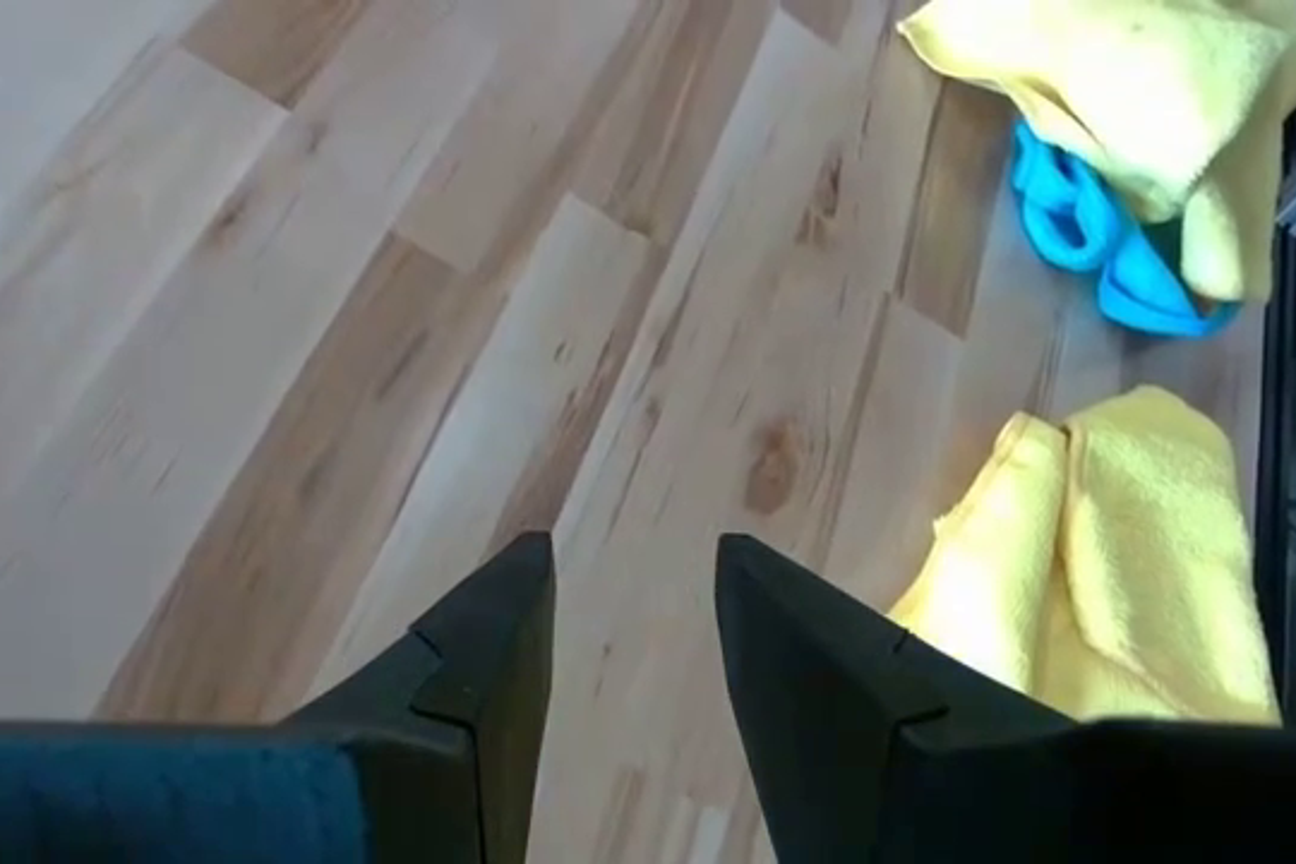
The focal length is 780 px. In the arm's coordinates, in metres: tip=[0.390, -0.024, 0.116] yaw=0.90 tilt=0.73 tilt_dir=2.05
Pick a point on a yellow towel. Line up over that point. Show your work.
Yellow towel: pixel (1078, 591)
Going straight down, the gripper lands at: (460, 632)
Error right in the picture ≈ 0.210 m
Error up in the picture ≈ 0.016 m
Picture right, in the arm's axes = (cos(yaw), sin(yaw)) = (cos(0.90), sin(0.90)) = (0.622, 0.783)
Picture up, in the arm's axes = (-sin(yaw), cos(yaw)) = (-0.783, 0.622)
Move = error right × picture right + error up × picture up = 0.210 × (0.622, 0.783) + 0.016 × (-0.783, 0.622) = (0.118, 0.174) m
Target = tip + move = (0.390, -0.024) + (0.118, 0.174) = (0.508, 0.150) m
Distance to move = √(0.118² + 0.174²) = 0.210 m
Lined up to begin with (within 0.02 m)? 0.210 ≥ 0.02, so no
